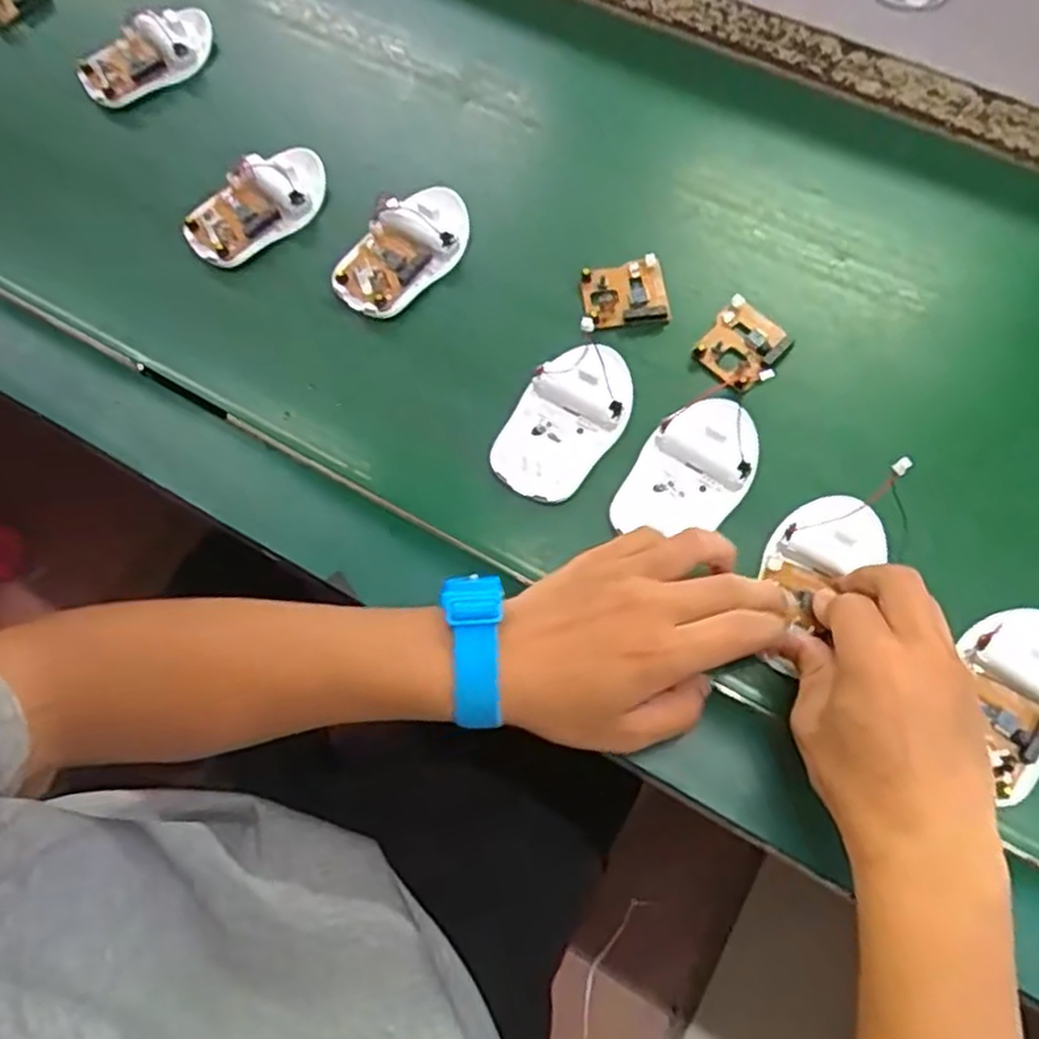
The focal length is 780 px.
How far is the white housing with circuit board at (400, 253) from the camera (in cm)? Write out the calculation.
Edges: (450, 188), (362, 314)
Real size: about 9.5 cm
Size in pixels = sqrt((450 - 362)^2 + (314 - 188)^2) = 154 px
Depth = focal length * real size / size in pixels = 780 * 9.5 / 154 = 48.1 cm
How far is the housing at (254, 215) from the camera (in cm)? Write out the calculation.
Edges: (187, 244), (322, 162)
Real size: about 10.1 cm
Size in pixels = sqrt((322 - 187)^2 + (244 - 162)^2) = 158 px
Depth = focal length * real size / size in pixels = 780 * 10.1 / 158 = 49.9 cm
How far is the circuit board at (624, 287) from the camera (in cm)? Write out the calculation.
Edges: (580, 299), (665, 286)
Real size: about 5.2 cm
Size in pixels = sqrt((665 - 580)^2 + (299 - 286)^2) = 86 px
Depth = focal length * real size / size in pixels = 780 * 5.2 / 86 = 47.2 cm
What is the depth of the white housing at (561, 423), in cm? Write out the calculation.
Edges: (611, 347), (522, 497)
Real size: about 9.8 cm
Size in pixels = sqrt((611 - 522)^2 + (497 - 347)^2) = 174 px
Depth = focal length * real size / size in pixels = 780 * 9.8 / 174 = 43.9 cm
